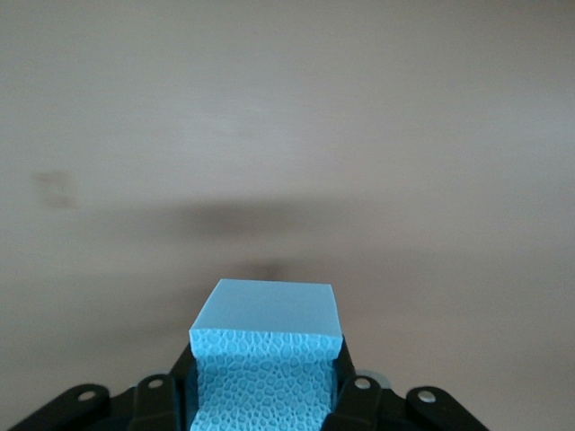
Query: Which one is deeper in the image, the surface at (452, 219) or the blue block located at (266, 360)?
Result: surface at (452, 219)
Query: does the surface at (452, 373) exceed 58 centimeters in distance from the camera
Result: No.
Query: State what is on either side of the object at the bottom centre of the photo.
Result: Black parts with round metal screws are on both sides of it.
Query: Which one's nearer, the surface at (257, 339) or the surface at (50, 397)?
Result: surface at (257, 339)
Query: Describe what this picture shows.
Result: A light blue block with a bumpy front sits between black gripper parts with screws, in front of a plain, pale surface with soft shadows.
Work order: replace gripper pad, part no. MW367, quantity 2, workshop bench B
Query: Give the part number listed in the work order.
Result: The part number is MW367.
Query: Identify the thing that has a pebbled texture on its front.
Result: It is a light blue block that looks like foam.
